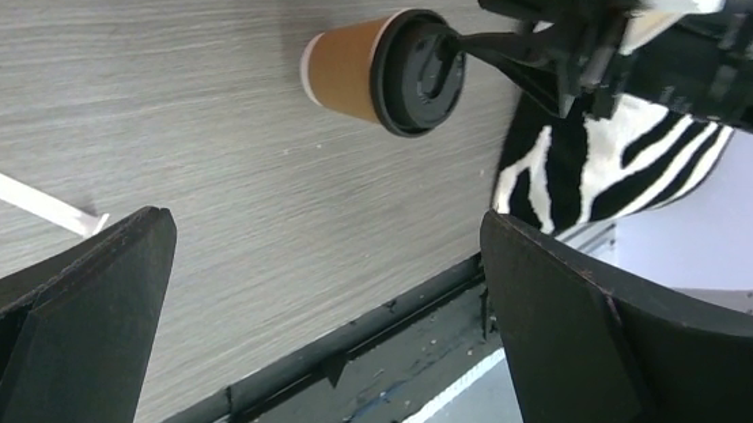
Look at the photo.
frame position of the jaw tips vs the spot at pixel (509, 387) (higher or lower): higher
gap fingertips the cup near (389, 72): 21.0 centimeters
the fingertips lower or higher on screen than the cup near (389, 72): lower
